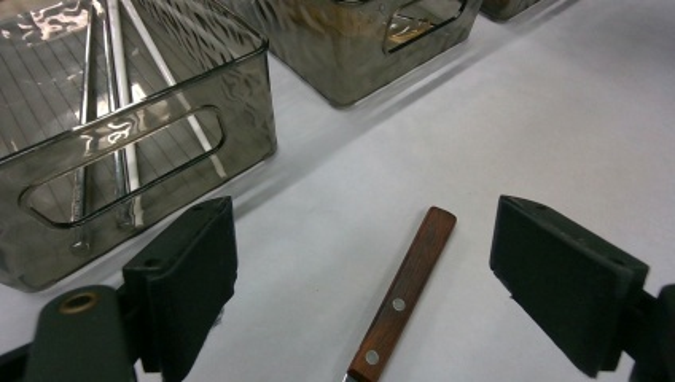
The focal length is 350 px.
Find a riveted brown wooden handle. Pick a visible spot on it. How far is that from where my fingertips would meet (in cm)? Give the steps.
Where the fingertips would meet: pixel (366, 214), depth ≈ 11.4 cm
Riveted brown wooden handle: pixel (432, 236), depth ≈ 18.2 cm
Ahead = object depth − fingertip depth = 18.2 − 11.4 = 6.8 cm
Right of the fingertips ≈ 4.0 cm
Down from the fingertips ≈ 1.6 cm
Distance = √(ahead² + right² + down²) = √(6.8² + 4.0² + 1.6²) = 8.0 cm
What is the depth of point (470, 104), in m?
0.252
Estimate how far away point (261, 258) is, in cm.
18.2
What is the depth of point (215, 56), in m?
0.219
